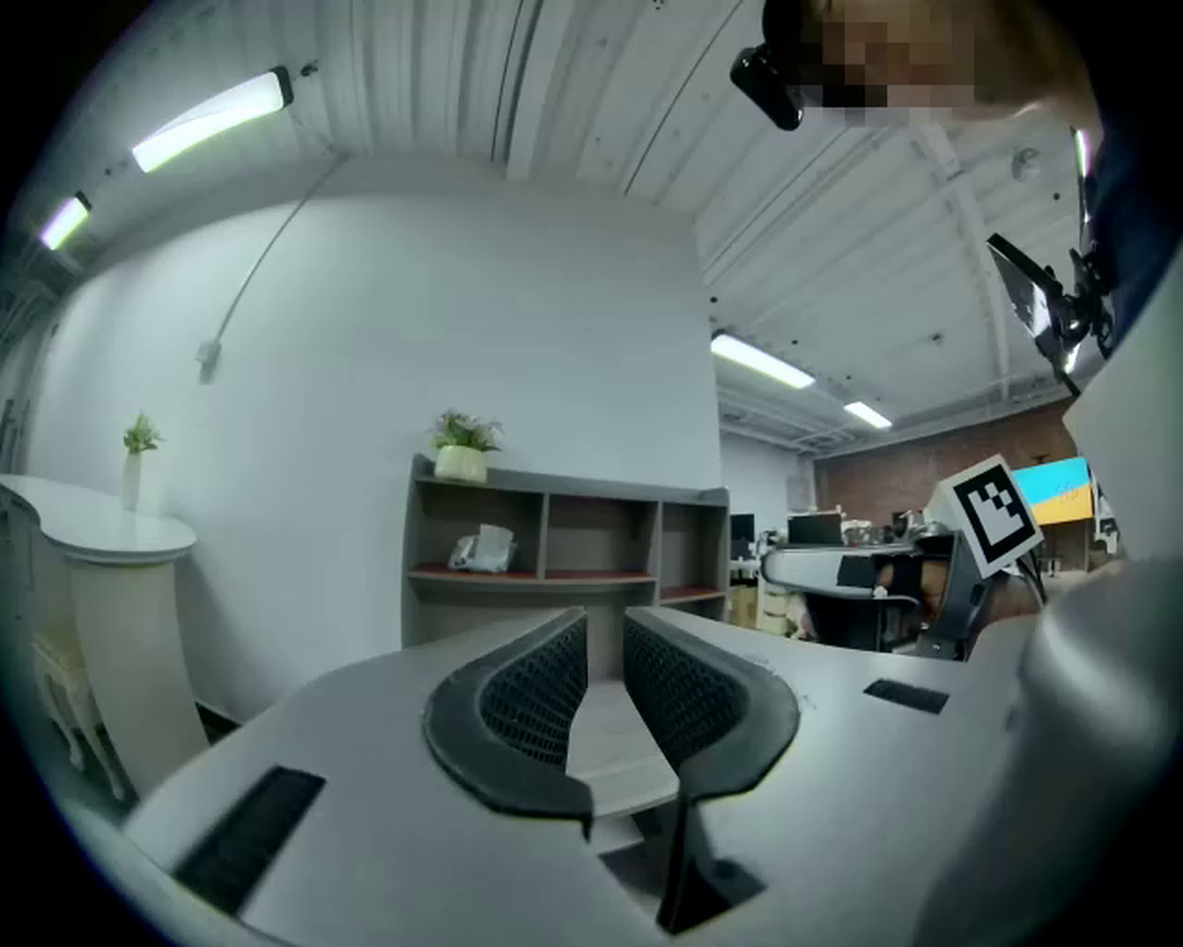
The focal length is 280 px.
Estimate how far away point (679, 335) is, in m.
1.056
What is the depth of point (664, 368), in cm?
99.7
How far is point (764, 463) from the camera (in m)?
4.347
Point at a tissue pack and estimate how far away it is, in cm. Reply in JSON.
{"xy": [485, 550], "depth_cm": 62.0}
